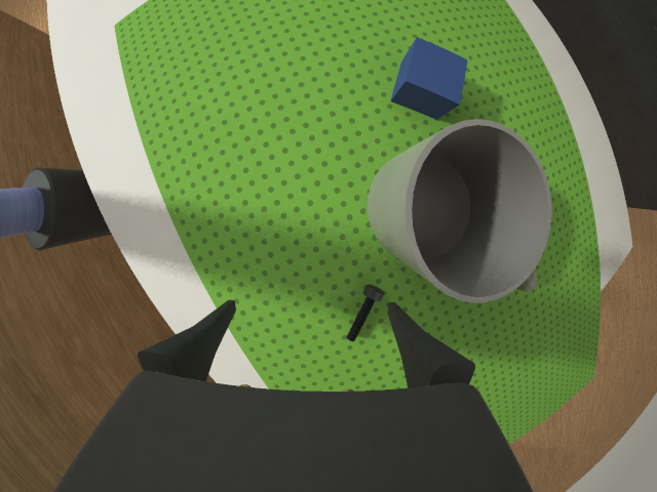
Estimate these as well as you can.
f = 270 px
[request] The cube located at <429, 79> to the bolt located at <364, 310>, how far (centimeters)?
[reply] 17.2
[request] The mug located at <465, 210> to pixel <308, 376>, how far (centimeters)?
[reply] 19.4
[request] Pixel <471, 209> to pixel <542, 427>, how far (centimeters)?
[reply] 203.2
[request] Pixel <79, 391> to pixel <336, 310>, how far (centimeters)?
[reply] 50.1
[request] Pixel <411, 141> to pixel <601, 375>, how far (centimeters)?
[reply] 235.0
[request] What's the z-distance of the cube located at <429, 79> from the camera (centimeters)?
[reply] 14.9
